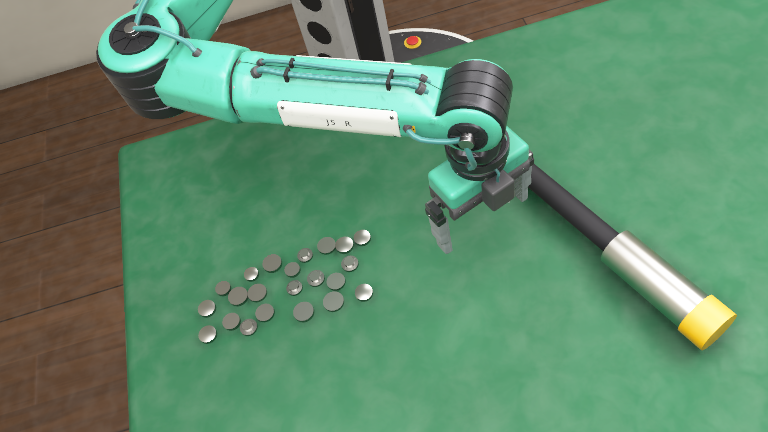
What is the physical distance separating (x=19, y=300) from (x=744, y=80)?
1.888 m

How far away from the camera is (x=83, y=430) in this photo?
5.661 ft

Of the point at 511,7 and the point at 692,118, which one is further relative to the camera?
the point at 511,7

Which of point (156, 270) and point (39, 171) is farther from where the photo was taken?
point (39, 171)

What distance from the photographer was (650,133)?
1.047 metres

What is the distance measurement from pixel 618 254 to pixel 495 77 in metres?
0.346

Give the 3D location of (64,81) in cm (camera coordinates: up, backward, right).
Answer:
(47.7, -245.3, -113.4)

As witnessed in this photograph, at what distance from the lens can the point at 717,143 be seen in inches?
40.13

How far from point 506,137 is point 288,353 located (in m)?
0.419

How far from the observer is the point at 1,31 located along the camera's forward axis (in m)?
2.299

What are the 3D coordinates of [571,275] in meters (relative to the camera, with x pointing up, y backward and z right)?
(-0.081, -0.941, 0.255)

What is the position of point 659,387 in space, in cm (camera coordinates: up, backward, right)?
(-20.9, -84.3, 33.6)

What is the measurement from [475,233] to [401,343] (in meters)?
0.196

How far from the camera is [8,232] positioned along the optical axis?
6.935 feet

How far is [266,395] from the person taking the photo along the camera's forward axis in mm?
916

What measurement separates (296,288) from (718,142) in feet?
2.147

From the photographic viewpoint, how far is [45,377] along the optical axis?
182.3cm

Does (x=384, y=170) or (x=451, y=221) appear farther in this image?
(x=384, y=170)

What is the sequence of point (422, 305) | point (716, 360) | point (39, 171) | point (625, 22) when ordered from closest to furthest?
point (716, 360), point (422, 305), point (625, 22), point (39, 171)

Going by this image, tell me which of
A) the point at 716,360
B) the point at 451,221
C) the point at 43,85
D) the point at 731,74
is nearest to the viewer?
the point at 716,360

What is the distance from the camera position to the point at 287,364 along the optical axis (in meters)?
0.935

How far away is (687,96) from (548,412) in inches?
21.78

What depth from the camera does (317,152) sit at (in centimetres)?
112.8
